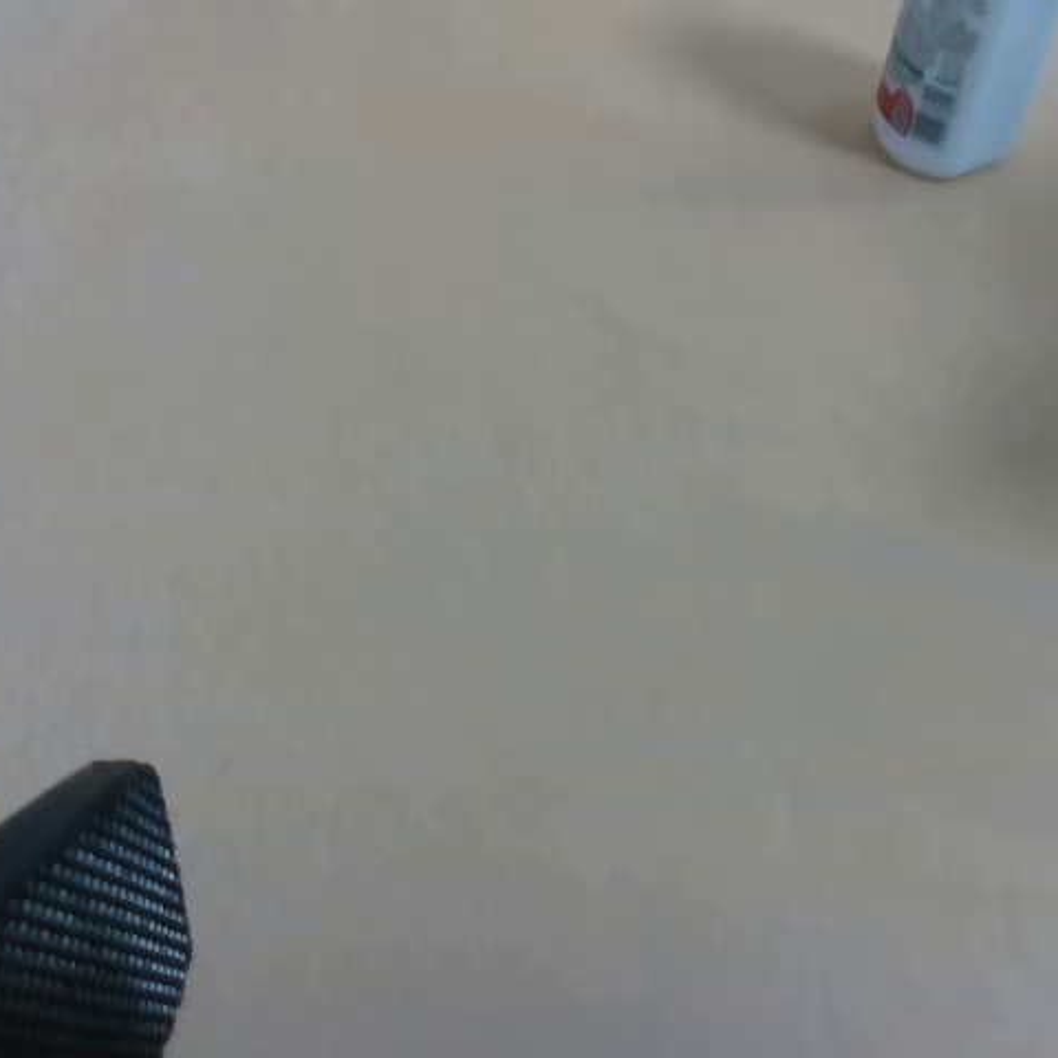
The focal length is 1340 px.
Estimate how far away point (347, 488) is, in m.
0.43
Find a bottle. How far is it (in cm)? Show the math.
Position in the image: (964, 65)
Endpoints: (890, 57), (1029, 98)
Span in the image = √((1029 - 890)² + (98 - 57)²) = 145 px
True span ≈ 5.4 cm
Distance from the camera = focal length · true span / span in the image = 1340 · 5.4 / 145 = 49.9 cm
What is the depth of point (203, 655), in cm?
39.6
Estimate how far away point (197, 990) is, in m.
0.34
